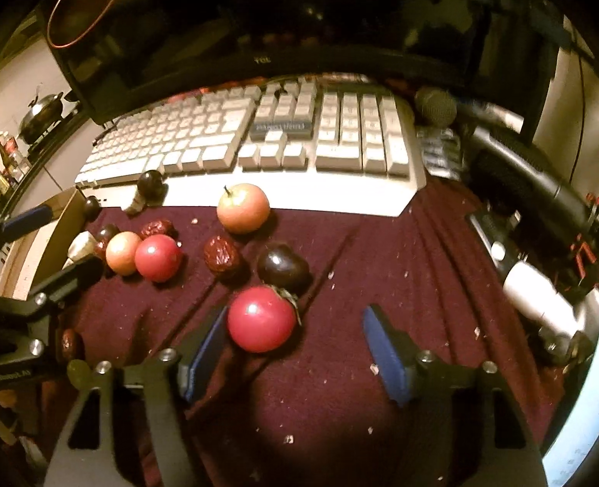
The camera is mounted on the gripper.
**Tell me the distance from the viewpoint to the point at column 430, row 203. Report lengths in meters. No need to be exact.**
0.16 m.

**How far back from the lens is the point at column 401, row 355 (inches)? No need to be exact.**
3 in.

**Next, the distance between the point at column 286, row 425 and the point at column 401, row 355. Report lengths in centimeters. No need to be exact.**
7 cm.

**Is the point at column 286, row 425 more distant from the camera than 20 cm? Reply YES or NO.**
NO.

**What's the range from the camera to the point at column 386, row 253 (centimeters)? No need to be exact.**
14 cm.

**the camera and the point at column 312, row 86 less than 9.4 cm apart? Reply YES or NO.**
NO.

